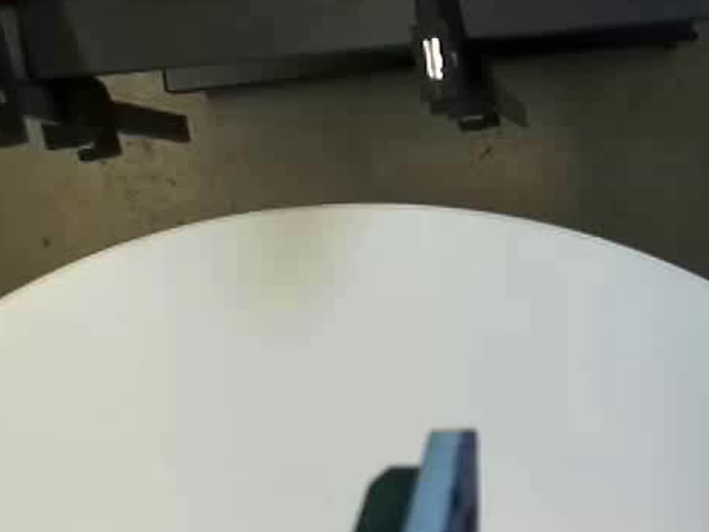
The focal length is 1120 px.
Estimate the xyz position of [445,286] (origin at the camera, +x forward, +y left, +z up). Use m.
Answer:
(0.516, -0.042, -0.009)

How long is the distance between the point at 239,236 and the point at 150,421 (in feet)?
0.31

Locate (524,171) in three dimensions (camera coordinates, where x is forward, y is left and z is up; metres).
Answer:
(1.324, -0.201, 0.112)

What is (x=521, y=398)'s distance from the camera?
1.663 feet

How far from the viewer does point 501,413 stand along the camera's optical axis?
1.669 ft

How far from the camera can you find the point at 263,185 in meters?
1.38

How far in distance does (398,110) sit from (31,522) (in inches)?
34.24

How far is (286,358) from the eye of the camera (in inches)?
20.88

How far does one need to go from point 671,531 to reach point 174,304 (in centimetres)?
25.2

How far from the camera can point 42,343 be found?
55.5 cm

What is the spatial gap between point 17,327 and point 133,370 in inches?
2.30

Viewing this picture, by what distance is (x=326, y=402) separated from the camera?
526 millimetres

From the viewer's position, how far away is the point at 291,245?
53.4 centimetres

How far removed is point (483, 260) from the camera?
0.51 metres

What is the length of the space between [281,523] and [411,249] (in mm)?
141

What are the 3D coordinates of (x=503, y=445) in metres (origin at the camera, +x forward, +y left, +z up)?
(0.508, -0.068, -0.082)

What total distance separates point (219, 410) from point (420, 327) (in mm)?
101

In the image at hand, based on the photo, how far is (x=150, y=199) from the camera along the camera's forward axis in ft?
4.61
